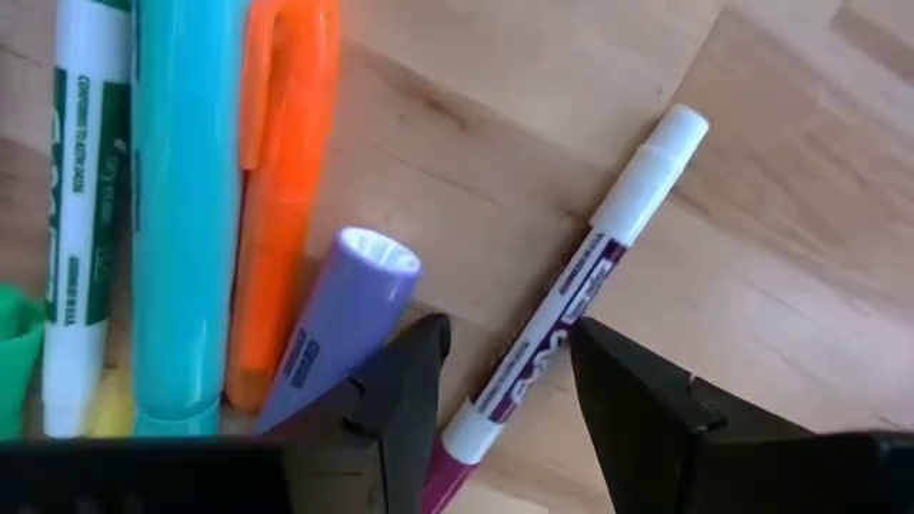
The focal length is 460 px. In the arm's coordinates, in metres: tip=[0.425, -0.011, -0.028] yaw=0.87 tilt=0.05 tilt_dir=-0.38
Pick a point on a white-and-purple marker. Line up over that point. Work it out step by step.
White-and-purple marker: at (554, 313)
Spot straight below the gripper: (508, 337)
Gap right in the picture ≈ 0.007 m
Gap up in the picture ≈ 0.014 m
Picture right, in the arm's axes = (cos(yaw), sin(yaw)) = (cos(0.87), sin(0.87)) = (0.645, 0.764)
Picture up, in the arm's axes = (-sin(yaw), cos(yaw)) = (-0.764, 0.645)
Move = gap right × picture right + gap up × picture up = 0.007 × (0.645, 0.764) + 0.014 × (-0.764, 0.645) = (-0.006, 0.014) m
New position = tip + move = (0.425, -0.011) + (-0.006, 0.014) = (0.419, 0.003) m
Length of the move = √((-0.006)² + 0.014²) = 0.015 m
Already lined up (within 0.02 m)? 0.015 < 0.02, so yes
